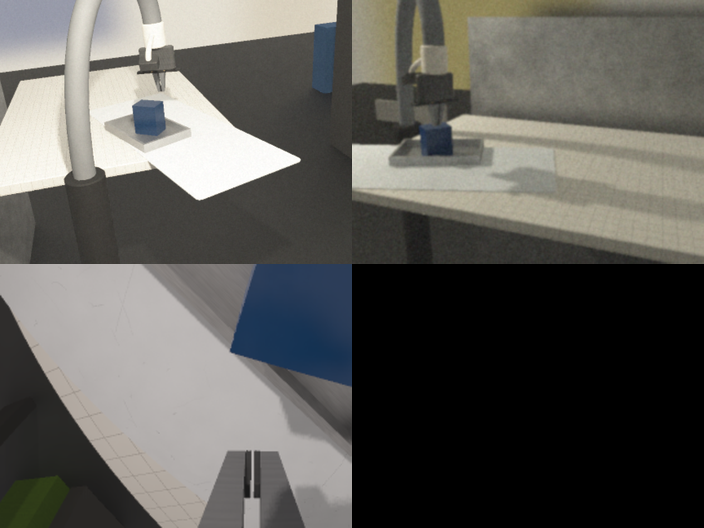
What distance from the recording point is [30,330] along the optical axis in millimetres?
244

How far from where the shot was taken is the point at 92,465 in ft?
4.925

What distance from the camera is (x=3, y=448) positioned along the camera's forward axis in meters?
1.675

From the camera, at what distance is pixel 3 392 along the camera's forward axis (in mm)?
1419

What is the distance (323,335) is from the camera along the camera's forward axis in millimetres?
103

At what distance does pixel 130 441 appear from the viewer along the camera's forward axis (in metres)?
0.282

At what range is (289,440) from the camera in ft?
0.777
